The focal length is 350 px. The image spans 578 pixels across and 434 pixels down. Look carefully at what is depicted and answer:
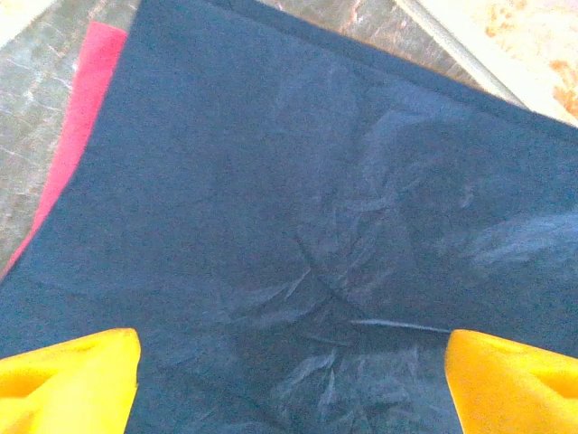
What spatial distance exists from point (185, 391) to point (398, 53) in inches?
7.12

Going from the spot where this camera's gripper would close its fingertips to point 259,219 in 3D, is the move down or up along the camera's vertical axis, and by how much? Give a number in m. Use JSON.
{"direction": "up", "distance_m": 0.033}

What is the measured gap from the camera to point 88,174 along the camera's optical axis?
0.123m

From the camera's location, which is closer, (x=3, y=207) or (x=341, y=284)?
(x=341, y=284)

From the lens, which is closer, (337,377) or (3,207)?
(337,377)

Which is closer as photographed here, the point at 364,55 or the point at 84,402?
the point at 84,402

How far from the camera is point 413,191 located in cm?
11.2

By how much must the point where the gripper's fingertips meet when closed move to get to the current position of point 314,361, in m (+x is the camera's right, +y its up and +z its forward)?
(0.006, -0.010, 0.016)

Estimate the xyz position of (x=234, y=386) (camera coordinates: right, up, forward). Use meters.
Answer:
(-0.018, -0.053, 0.108)

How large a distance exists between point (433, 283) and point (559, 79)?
0.170 meters

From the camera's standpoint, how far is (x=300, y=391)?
10.7cm

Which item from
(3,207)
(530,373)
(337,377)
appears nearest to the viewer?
(530,373)

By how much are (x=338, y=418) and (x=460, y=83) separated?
0.115 metres

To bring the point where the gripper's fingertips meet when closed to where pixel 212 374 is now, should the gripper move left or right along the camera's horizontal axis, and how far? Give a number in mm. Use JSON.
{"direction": "left", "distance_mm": 25}

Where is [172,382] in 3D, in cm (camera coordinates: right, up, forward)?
(-3.7, -5.3, 10.9)

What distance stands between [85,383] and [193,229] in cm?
5.5

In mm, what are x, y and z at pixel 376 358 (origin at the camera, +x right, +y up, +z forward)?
(25, -44, 107)

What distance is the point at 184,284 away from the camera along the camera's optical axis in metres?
0.113

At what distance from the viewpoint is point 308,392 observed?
10.7 centimetres

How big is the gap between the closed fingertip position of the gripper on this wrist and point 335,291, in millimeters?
24

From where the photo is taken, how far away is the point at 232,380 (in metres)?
0.108

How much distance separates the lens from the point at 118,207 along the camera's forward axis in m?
0.119

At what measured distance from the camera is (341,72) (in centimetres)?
12.0

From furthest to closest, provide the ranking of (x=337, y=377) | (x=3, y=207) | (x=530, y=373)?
(x=3, y=207) → (x=337, y=377) → (x=530, y=373)

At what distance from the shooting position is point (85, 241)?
0.388 feet

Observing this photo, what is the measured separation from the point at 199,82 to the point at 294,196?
5.3 centimetres

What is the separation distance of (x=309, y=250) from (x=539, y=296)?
6.9cm
